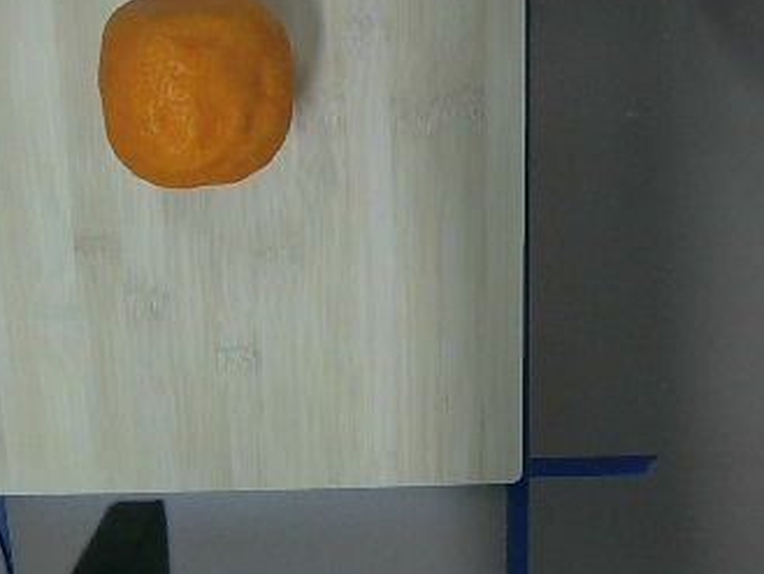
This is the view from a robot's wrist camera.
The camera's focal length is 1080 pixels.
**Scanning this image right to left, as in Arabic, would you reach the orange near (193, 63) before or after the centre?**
after

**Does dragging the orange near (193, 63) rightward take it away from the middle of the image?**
no

